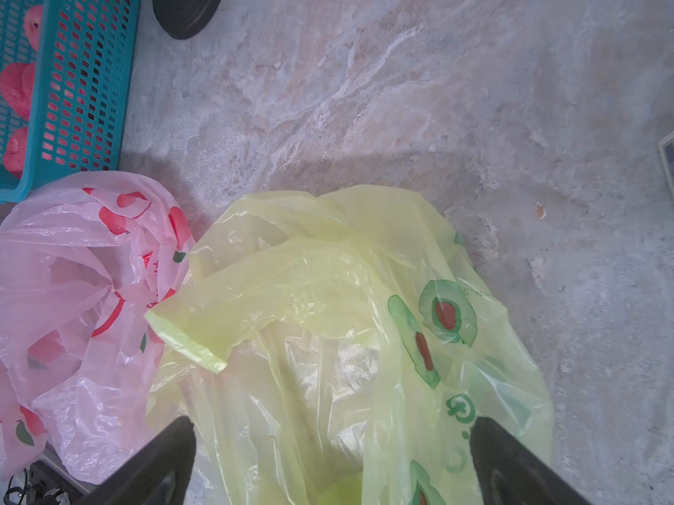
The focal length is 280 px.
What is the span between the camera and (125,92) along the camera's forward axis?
424 mm

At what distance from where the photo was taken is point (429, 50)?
258 mm

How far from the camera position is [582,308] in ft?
0.659

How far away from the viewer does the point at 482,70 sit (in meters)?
0.239

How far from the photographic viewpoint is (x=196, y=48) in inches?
14.91

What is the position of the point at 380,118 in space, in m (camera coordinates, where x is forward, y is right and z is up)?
(0.271, 0.040, 0.116)

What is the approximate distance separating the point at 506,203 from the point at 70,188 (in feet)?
1.461

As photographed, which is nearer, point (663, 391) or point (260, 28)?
point (663, 391)

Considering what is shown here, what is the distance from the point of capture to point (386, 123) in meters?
0.267

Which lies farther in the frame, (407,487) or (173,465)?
(407,487)

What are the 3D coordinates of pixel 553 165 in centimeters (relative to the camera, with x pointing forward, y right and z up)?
(21.4, 16.0, 5.9)

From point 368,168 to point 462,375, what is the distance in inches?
7.16

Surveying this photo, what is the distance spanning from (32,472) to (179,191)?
52.2 cm

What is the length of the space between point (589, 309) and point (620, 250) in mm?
42

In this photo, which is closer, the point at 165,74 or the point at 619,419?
the point at 619,419

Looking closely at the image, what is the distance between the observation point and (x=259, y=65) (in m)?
0.334

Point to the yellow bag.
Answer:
[333,305]

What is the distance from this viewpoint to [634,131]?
0.652 feet
